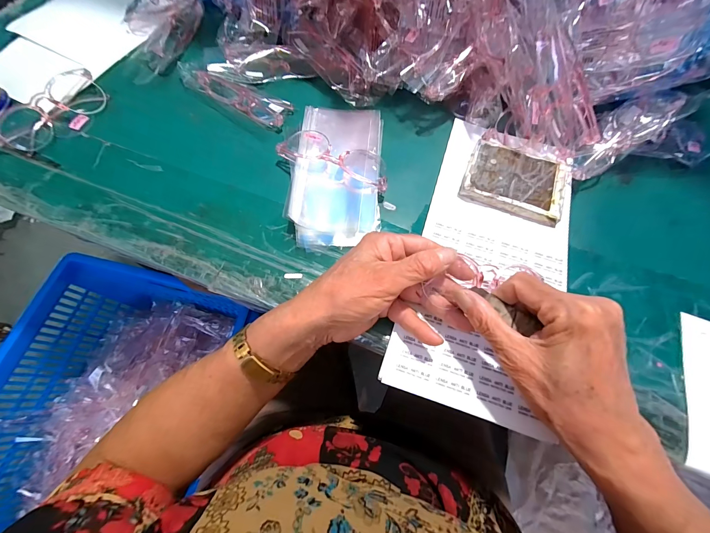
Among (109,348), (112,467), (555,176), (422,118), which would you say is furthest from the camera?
(109,348)

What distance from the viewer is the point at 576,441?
0.621 feet

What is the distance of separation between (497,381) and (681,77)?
14.62 inches

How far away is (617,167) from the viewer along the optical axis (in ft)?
1.178

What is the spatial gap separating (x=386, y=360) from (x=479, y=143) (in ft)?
0.846

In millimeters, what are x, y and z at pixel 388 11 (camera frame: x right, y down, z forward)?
(36, -274, 330)

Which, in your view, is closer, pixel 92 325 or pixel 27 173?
pixel 27 173

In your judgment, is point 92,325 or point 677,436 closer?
point 677,436

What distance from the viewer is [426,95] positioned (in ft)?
1.110

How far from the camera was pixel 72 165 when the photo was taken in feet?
1.098

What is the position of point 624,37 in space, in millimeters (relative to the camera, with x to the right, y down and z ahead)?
(268, -227, 305)

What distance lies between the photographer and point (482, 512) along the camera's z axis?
0.953 ft

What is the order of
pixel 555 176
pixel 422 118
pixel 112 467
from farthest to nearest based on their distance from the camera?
1. pixel 422 118
2. pixel 555 176
3. pixel 112 467

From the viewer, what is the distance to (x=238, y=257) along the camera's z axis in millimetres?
298

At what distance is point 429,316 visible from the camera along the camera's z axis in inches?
10.52

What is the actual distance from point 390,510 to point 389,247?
20.4cm

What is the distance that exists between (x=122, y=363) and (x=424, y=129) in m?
0.868

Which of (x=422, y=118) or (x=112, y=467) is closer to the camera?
(x=112, y=467)

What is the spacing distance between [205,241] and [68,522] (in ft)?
0.715

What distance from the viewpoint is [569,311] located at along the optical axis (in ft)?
0.626

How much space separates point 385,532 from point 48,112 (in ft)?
1.744

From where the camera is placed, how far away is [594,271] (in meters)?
0.302

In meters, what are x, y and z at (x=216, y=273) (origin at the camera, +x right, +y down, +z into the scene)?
(-0.131, 0.006, 0.291)
